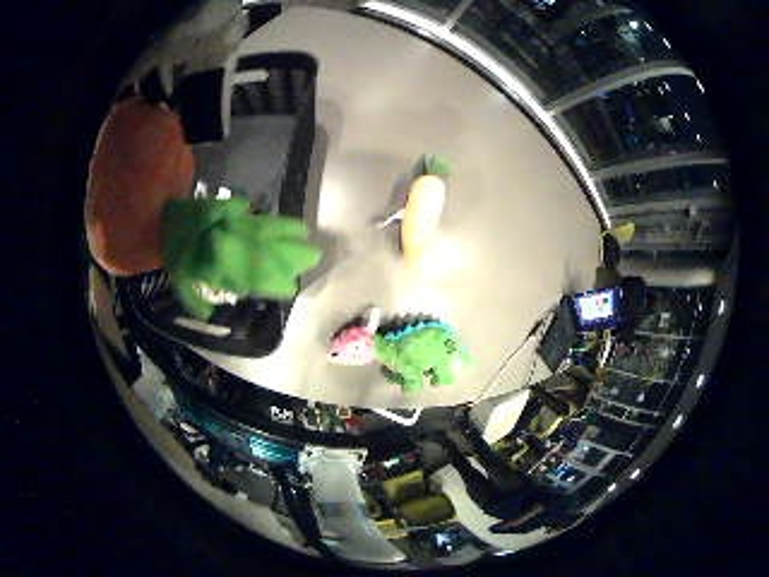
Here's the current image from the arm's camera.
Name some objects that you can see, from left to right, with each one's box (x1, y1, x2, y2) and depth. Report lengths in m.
green dinosaur plush toy: [327, 308, 471, 394]; 0.271 m
yellow carrot plush toy: [380, 154, 449, 264]; 0.280 m

